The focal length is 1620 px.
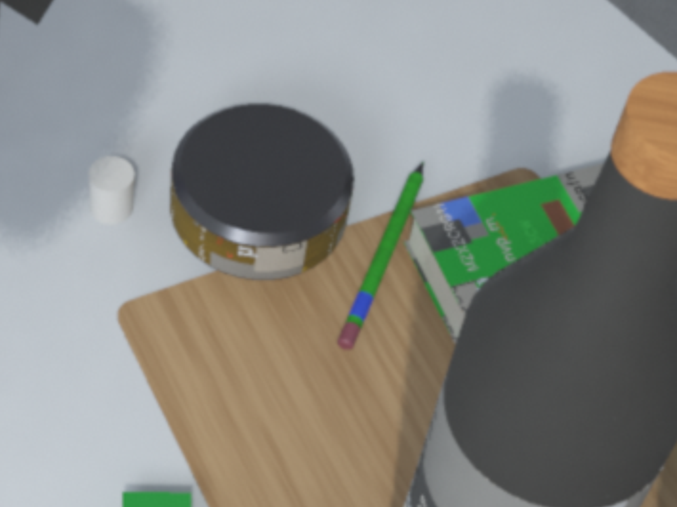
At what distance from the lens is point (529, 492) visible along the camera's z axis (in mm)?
528

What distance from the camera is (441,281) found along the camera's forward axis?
748mm

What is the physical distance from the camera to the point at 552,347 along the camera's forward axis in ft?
1.609

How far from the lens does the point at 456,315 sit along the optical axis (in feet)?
2.431

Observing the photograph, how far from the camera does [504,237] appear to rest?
2.472ft

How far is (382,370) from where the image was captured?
733mm

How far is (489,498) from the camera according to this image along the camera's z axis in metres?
0.543

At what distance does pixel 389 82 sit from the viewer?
838mm
